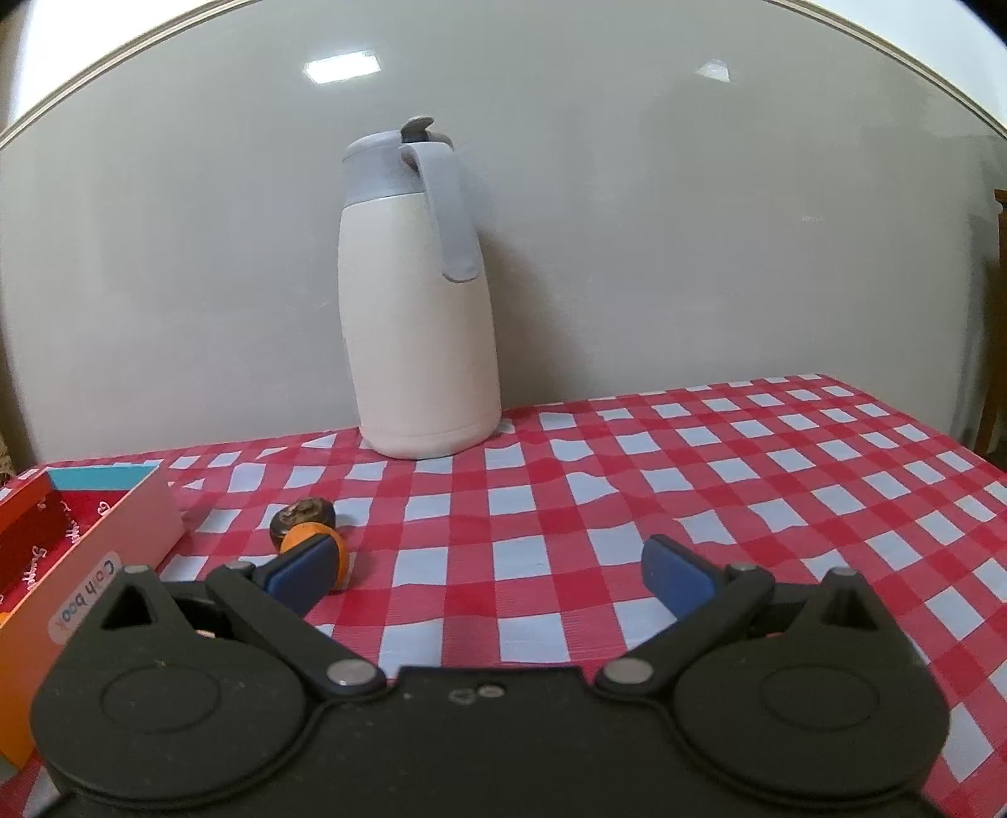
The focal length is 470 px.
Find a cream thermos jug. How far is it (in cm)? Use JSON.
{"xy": [423, 328], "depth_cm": 34.3}
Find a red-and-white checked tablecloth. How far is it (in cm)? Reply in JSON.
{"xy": [724, 479], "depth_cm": 30.3}
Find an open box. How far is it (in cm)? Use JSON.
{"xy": [120, 542], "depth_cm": 21.9}
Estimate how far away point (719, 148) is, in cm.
42.3
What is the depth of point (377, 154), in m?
0.301
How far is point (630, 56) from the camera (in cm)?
38.2
